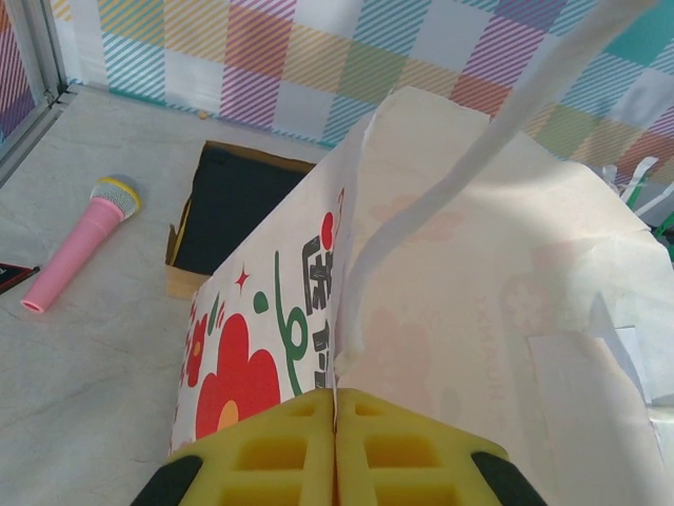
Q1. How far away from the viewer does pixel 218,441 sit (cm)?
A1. ~6.7 centimeters

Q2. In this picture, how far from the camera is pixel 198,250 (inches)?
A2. ~17.5 inches

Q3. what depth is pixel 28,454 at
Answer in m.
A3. ~0.328 meters

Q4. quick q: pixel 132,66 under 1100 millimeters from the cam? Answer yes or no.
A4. yes

